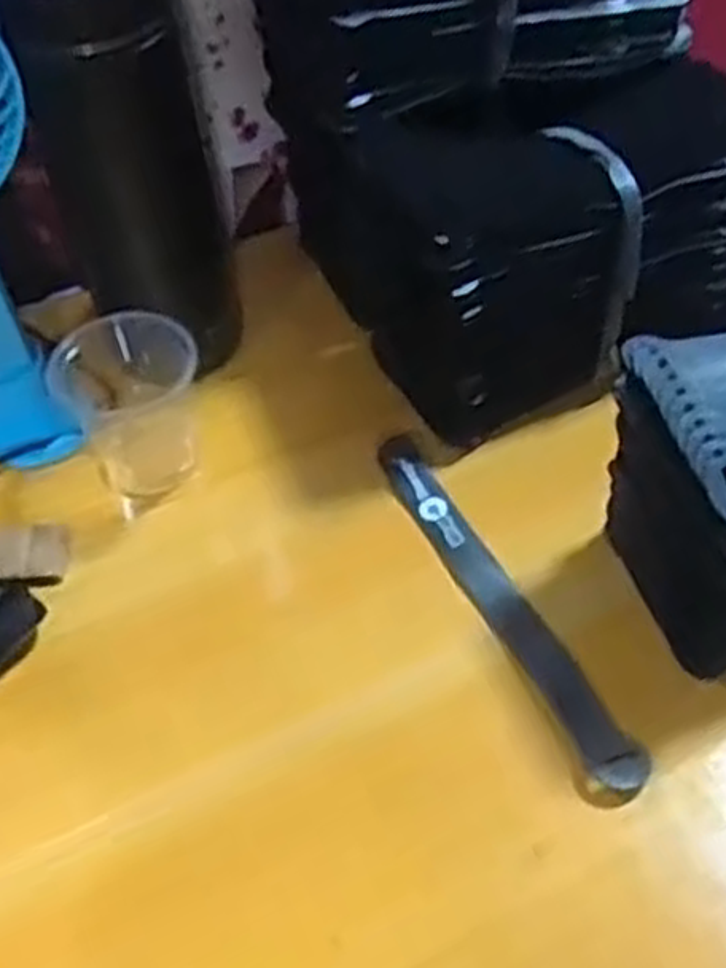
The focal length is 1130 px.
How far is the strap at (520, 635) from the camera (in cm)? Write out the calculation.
Opposite edges: (377, 448), (634, 794)
True size ~ 18.4 cm
Size in the image = sqrt((634 - 377)**2 + (794 - 448)**2) = 431 px
Depth = focal length * true size / size in the image = 1130 * 18.4 / 431 = 48.2 cm
